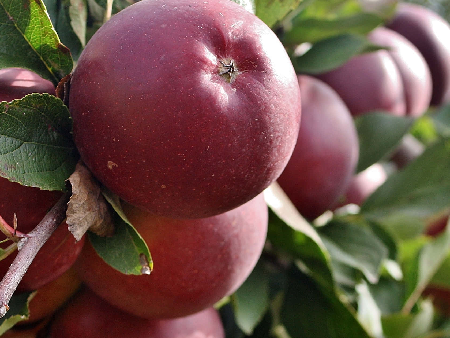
> How far from the camera would you say the green leaf near [3, 17] is?
(A) 21.9 centimeters
(B) 15.2 centimeters
(C) 10.6 centimeters
(D) 31.4 centimeters
(D) 31.4 centimeters
> Depth to the ripe red apple near [184, 105], please.
(A) 7.1 centimeters
(B) 18.1 centimeters
(C) 29.0 centimeters
(D) 11.3 centimeters
(C) 29.0 centimeters
